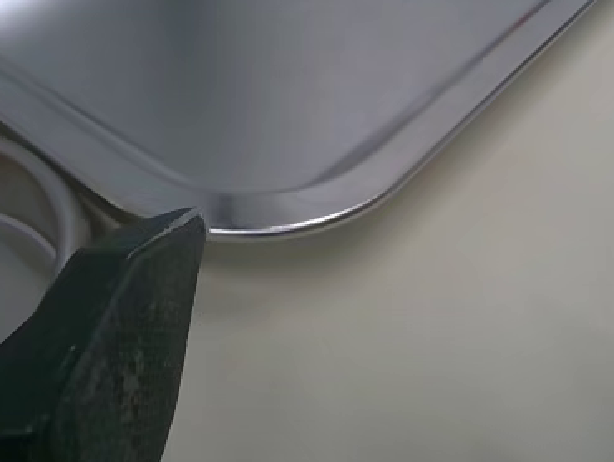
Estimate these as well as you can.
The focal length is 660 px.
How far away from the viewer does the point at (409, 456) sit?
around 5.0 in

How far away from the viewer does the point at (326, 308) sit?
around 5.9 in

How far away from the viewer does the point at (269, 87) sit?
around 8.2 in

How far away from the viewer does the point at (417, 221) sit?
around 6.6 in

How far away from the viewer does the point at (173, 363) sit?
around 3.6 in

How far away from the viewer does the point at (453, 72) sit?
around 8.6 in

